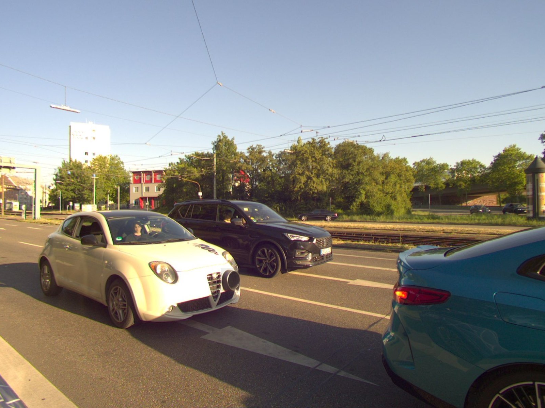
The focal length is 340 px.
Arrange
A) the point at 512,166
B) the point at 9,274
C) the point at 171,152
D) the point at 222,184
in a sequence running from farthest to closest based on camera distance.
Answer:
the point at 512,166 > the point at 222,184 > the point at 171,152 > the point at 9,274

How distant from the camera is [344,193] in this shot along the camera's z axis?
5469 cm

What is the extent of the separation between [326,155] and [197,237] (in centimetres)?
4582

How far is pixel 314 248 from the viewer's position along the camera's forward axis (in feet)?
24.3

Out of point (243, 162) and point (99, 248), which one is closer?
point (99, 248)

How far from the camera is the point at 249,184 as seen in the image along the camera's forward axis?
56.0 meters

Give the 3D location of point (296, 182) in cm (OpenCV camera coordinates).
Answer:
(325, -295, 4716)

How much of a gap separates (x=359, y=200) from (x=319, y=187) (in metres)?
7.15

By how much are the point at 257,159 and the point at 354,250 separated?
44167 millimetres

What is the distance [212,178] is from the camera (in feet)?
209

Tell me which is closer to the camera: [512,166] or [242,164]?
[242,164]

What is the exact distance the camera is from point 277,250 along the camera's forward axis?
6.97 meters

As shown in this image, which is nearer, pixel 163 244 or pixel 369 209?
pixel 163 244

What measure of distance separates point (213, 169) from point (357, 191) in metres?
26.0

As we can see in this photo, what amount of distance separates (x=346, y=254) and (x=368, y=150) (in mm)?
41007

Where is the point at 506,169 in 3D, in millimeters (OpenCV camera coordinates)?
(49408, -7068, 74531)

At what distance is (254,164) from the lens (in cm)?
5722

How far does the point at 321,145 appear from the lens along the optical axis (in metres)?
47.5

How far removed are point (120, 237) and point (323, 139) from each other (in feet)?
149

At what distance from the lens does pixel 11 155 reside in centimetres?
3255

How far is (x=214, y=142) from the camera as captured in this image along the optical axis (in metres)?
62.3

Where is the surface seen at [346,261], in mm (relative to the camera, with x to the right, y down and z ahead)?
(2036, 1535, 9487)

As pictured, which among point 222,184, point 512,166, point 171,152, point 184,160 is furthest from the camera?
point 512,166
